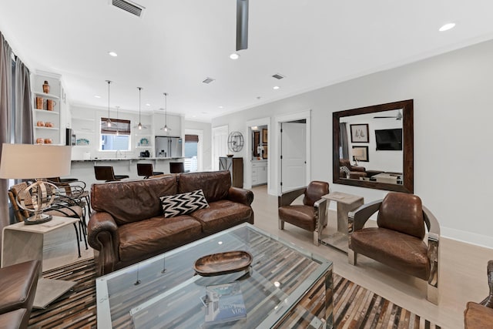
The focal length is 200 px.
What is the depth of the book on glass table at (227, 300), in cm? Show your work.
Edge pixels: (205, 307), (244, 301)
Physical span ≈ 25.2 cm
Span in pixels = √((244 - 205)² + (307 - 301)²) = 39 px
Depth = focal length · physical span / span in pixels = 200 · 25.2 / 39 = 129.2 cm
